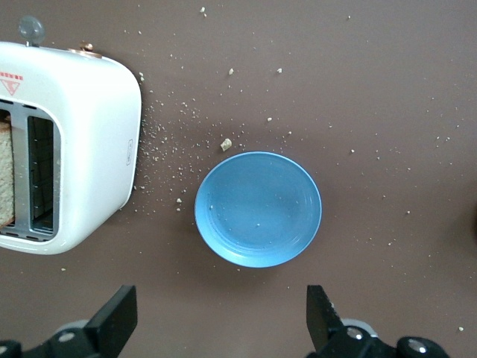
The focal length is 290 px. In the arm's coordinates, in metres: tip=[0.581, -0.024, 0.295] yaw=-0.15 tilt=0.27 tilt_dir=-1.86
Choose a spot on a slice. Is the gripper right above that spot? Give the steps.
Slice: pixel (6, 175)
Going straight down, the gripper lands at: (240, 159)
Error right in the image ~ -0.233 m
Error up in the image ~ 0.024 m, ignoring height (the point only appears below the landing spot because of the viewpoint)
Image right, in the arm's axes = (cos(yaw), sin(yaw)) = (cos(-0.15), sin(-0.15)) = (0.989, -0.149)
Image up, in the arm's axes = (-sin(yaw), cos(yaw)) = (0.149, 0.989)
Move = error right * image right + error up * image up = -0.233 * (0.989, -0.149) + 0.024 * (0.149, 0.989) = (-0.227, 0.058) m
Target = tip + move = (0.581, -0.024) + (-0.227, 0.058) = (0.354, 0.034) m
Length of the move = sqrt((-0.227)**2 + 0.058**2) = 0.234 m
Lined up (within 0.02 m)? 0.234 >= 0.02, so no
